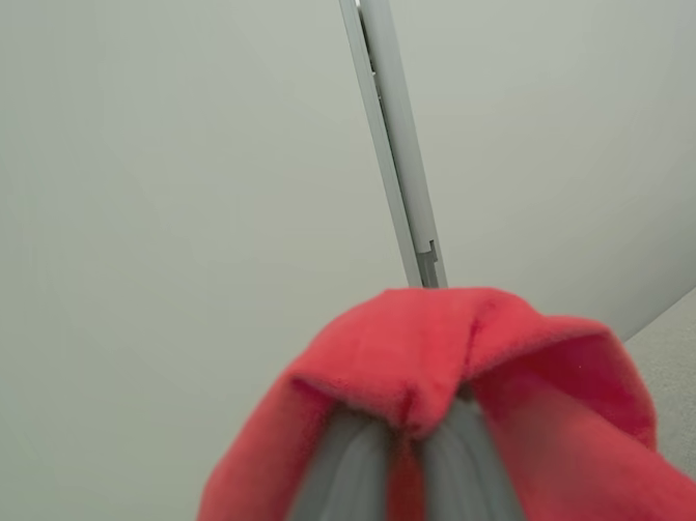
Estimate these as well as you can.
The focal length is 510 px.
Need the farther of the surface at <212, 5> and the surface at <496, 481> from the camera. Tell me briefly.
The surface at <212, 5> is the more distant one.

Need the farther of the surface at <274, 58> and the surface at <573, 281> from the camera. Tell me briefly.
The surface at <573, 281> is the more distant one.

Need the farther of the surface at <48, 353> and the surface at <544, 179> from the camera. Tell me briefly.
The surface at <544, 179> is the more distant one.

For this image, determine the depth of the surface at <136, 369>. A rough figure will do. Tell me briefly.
It's about 22 inches away.

